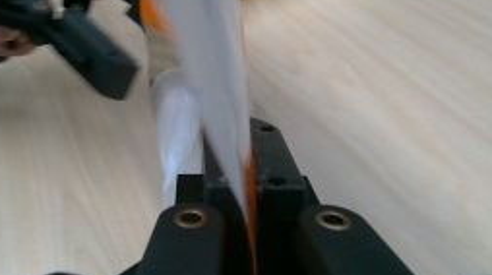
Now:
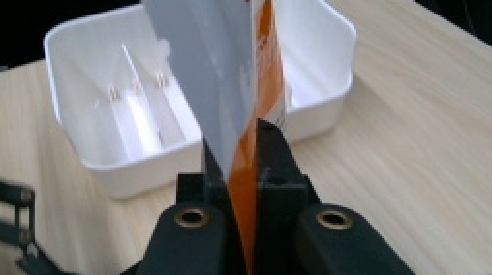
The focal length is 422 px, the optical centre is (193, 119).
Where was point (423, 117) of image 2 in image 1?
out of view
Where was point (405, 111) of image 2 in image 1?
out of view
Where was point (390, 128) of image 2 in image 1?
out of view
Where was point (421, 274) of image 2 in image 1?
[475, 31]
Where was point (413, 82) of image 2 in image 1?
out of view
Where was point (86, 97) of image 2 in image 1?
out of view
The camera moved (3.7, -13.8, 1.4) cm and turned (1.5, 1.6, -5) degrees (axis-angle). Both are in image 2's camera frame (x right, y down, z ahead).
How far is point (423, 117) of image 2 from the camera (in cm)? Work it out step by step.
In image 1: out of view, so can't triangulate
Depth ≈ 37.8 cm
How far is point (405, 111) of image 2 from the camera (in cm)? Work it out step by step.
In image 1: out of view, so can't triangulate
Depth ≈ 38.5 cm
